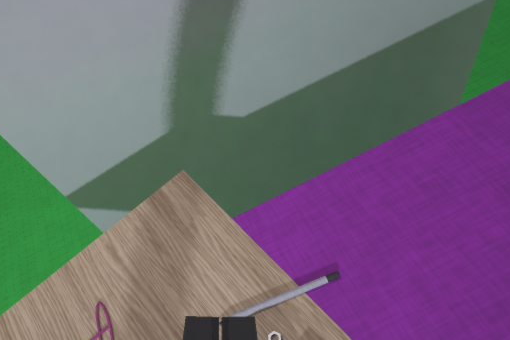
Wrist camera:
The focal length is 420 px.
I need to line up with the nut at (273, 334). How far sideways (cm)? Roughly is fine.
Approximately 6 cm to the right.

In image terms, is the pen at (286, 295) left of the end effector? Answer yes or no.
No.

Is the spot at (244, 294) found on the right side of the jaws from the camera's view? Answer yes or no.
Yes.

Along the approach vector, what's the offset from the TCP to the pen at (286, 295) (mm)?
Close to 281 mm.

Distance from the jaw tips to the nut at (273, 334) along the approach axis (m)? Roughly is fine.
Still 0.25 m.

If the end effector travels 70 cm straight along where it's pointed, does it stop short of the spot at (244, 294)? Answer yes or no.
No.

